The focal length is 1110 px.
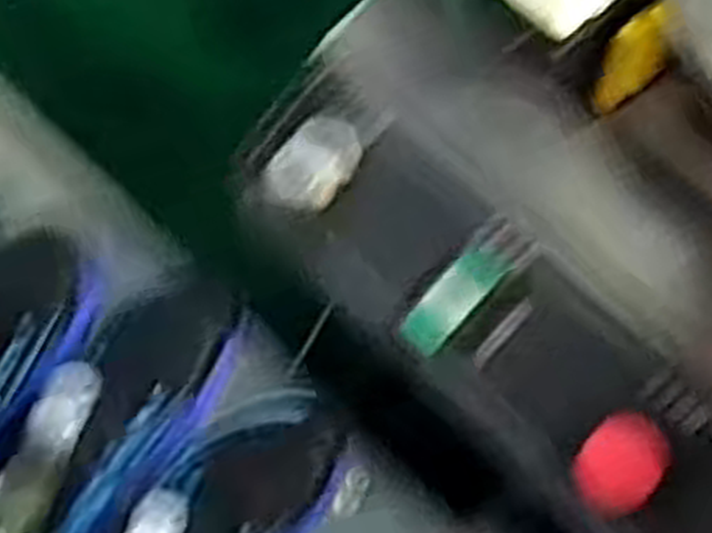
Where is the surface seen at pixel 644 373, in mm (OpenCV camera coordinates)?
(151, 56, 580)

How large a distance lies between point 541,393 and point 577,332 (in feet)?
0.126

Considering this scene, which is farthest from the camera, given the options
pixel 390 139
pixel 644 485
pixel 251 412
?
pixel 251 412

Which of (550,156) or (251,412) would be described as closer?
(550,156)

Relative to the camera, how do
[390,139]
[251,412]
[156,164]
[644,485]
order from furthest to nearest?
[156,164] > [251,412] > [390,139] > [644,485]

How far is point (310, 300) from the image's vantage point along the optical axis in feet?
2.097

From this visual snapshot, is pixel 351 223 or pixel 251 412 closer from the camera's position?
pixel 351 223

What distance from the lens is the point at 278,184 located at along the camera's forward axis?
615 mm

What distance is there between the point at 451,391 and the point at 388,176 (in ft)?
0.408

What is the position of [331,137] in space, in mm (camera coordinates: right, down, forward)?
(-14, -71, 614)

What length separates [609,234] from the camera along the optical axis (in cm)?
59.9

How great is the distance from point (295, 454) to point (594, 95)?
0.290 meters

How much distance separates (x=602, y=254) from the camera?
596 mm

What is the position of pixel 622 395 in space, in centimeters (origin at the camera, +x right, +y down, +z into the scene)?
(14.0, 6.7, 58.4)

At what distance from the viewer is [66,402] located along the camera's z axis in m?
0.624

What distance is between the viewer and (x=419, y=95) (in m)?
0.618

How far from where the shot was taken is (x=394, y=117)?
0.617 meters

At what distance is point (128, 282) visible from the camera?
74.6 cm

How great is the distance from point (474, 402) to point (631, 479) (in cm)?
9.5

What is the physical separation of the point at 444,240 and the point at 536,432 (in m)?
0.115

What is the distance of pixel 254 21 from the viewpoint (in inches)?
59.62

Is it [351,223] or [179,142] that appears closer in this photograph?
[351,223]

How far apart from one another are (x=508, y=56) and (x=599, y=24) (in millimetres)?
107
